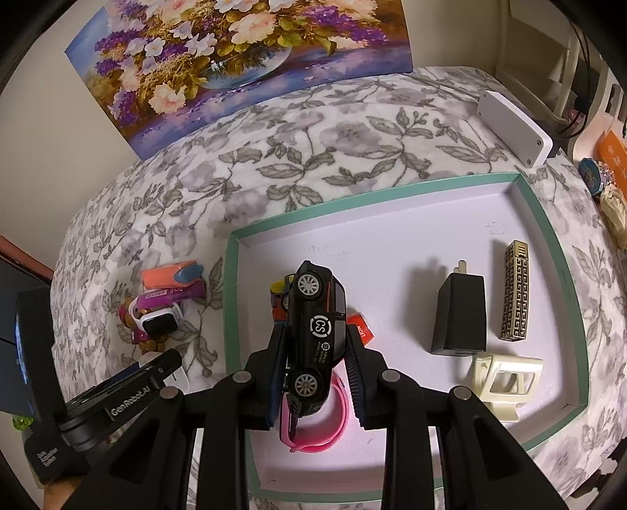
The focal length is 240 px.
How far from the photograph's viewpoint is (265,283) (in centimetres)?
21.0

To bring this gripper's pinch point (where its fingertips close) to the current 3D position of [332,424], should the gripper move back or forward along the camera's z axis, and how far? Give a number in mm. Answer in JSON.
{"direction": "forward", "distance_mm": 25}

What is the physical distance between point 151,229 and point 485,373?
1.372 feet

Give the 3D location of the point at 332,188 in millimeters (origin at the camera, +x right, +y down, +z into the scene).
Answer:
(20, -80, 228)

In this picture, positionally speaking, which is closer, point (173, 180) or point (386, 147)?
point (386, 147)

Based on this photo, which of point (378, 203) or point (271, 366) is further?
point (378, 203)

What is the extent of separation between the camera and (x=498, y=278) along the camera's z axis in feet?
0.513

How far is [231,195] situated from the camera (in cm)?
25.8

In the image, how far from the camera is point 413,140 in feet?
0.751

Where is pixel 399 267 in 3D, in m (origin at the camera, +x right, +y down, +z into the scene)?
(0.070, -0.002, 0.184)

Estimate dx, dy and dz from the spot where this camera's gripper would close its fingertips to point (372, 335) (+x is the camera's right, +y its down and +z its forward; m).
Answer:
(0.040, 0.008, 0.027)

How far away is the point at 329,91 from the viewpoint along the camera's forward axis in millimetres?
305

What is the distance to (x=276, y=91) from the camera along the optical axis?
1.070ft

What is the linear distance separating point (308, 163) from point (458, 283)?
0.654 feet

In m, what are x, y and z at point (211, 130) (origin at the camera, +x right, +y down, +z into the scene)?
(-0.181, -0.249, 0.349)

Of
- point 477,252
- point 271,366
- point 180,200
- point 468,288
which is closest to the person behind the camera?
point 271,366

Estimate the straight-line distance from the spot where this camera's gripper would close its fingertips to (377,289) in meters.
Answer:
0.076

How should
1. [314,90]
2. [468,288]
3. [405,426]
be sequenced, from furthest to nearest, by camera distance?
[314,90]
[468,288]
[405,426]

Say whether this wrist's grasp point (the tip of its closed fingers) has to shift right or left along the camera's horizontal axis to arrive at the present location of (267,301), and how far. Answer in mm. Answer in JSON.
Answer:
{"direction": "left", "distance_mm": 40}

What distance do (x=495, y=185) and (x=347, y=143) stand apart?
168 mm

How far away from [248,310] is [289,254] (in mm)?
62

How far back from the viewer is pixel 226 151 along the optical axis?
0.998 feet

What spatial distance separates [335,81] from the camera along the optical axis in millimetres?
313

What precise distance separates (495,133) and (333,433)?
0.374 meters

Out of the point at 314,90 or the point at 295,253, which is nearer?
the point at 295,253

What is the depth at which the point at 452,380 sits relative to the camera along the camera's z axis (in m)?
0.142

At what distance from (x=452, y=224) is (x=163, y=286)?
0.920 feet
